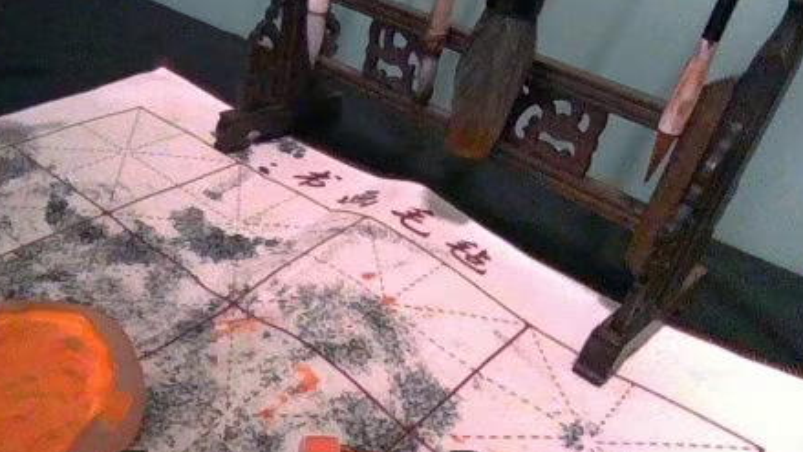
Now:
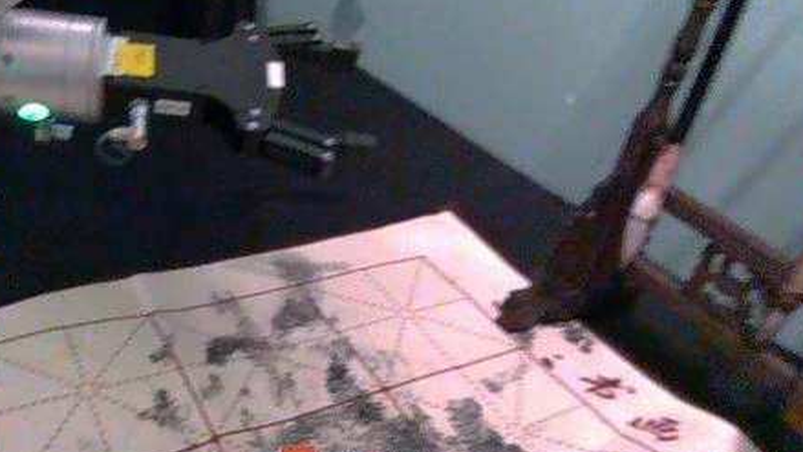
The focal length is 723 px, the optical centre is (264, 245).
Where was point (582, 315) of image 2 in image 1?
[293, 131]
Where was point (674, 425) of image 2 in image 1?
[374, 194]
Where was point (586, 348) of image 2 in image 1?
[298, 154]
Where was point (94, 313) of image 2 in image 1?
out of view
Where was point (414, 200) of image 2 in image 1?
[128, 63]
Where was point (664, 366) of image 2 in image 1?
[367, 157]
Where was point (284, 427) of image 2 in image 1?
[2, 259]
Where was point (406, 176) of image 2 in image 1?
[122, 46]
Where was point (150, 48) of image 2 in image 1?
out of view
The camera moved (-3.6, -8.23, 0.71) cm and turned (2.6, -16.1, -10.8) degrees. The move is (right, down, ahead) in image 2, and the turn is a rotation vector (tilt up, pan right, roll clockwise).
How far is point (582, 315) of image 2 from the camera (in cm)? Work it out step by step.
Same point in image 1: (293, 131)
Lens distortion: small
Corrected for the turn = (293, 131) rotated by (-2.6, 16.1, 10.8) degrees = (522, 187)
Disparity in y = 187 - 315 = -128 px
Pixels from centre = 187 - 245 = -58 px
Depth = (focal length * move down - pixels from centre * move ahead) / disparity = (723 * (-8.23) - (-58) * 0.71) / (-128) = (-5950.29 - (-41.18)) / (-128) = -5909.11 / (-128) = 46.2 cm
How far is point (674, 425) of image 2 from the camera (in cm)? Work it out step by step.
Same point in image 1: (374, 194)
Lens distortion: small
Corrected for the turn = (374, 194) rotated by (-2.6, 16.1, 10.8) degrees = (601, 268)
Disparity in y = 268 - 425 = -157 px
Pixels from centre = 268 - 245 = 23 px
Depth = (focal length * move down - pixels from centre * move ahead) / disparity = (723 * (-8.23) - 23 * 0.71) / (-157) = (-5950.29 - 16.33) / (-157) = -5966.62 / (-157) = 38.0 cm
